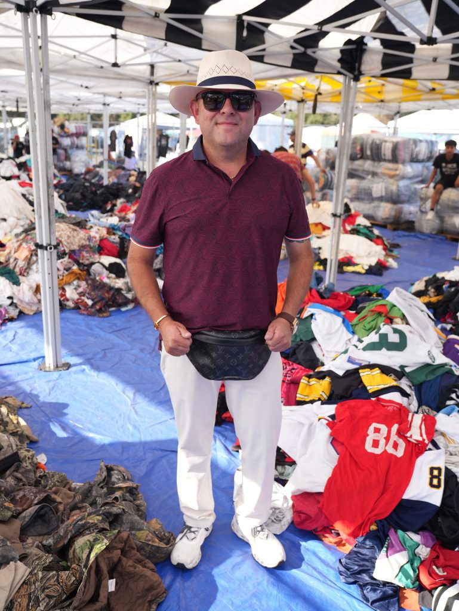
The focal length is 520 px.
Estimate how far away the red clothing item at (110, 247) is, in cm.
709.0
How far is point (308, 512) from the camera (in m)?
2.791
